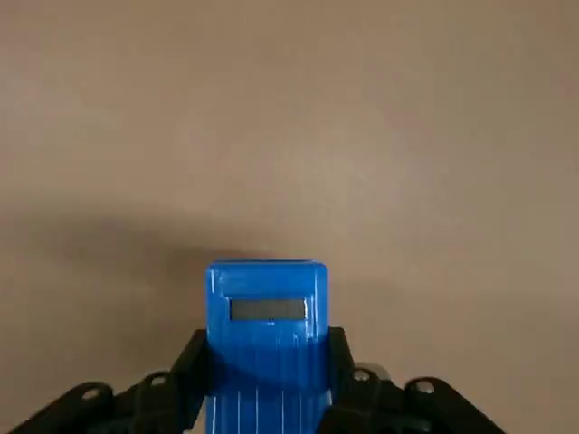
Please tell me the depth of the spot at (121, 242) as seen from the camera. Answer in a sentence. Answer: The photo places the spot at (121, 242) at a depth of 23.2cm.
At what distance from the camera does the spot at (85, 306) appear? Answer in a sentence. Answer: The distance between the lens and the spot at (85, 306) is 23.1cm.
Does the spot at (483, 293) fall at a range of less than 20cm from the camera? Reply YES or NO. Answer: NO
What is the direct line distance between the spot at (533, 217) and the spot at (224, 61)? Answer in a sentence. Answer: In the real scene, the spot at (533, 217) and the spot at (224, 61) are separated by 24.8cm, point to point.
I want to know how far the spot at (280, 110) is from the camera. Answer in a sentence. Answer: From the viewpoint of this photo, the spot at (280, 110) is 24.0cm away.
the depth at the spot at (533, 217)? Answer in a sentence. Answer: From where the picture was taken, the spot at (533, 217) is about 25.5cm away.
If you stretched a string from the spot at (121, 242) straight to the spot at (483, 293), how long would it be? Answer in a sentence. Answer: Between the spot at (121, 242) and the spot at (483, 293), the distance is 25.6cm.
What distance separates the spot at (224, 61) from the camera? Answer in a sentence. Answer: The spot at (224, 61) sits 23.7cm from the camera.
